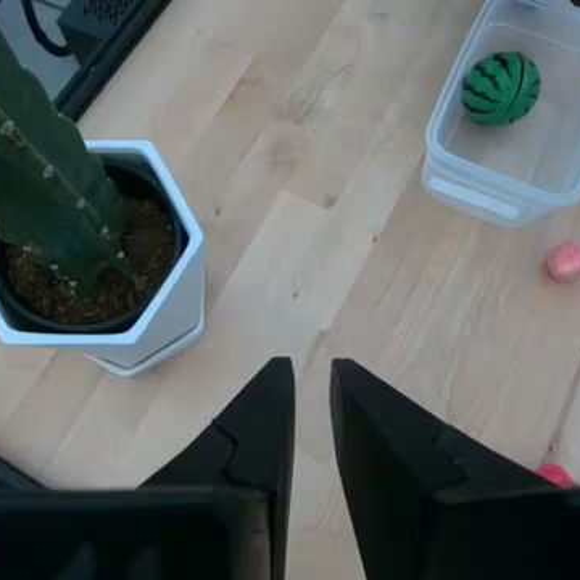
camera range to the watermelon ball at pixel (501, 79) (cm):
43.7
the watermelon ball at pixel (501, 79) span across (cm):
6.1
